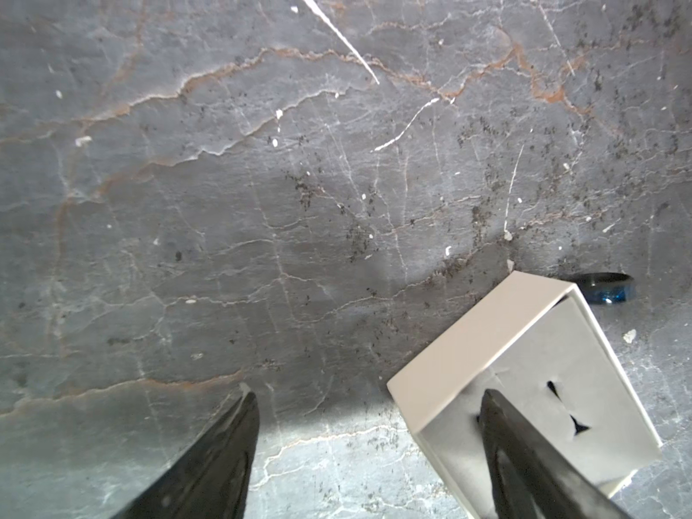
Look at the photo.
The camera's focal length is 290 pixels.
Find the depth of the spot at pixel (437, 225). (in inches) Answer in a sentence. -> The spot at pixel (437, 225) lies at roughly 4.6 inches from the camera.
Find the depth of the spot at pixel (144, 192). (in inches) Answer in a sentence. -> The scene depth at the spot at pixel (144, 192) is 4.1 inches.
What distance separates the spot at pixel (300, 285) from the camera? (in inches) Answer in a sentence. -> Along the camera's viewing axis, the spot at pixel (300, 285) is 4.5 inches out.
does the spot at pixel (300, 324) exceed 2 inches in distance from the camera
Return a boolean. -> true
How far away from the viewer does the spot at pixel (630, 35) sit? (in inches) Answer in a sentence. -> As far as I can tell, the spot at pixel (630, 35) is 4.7 inches from the camera.
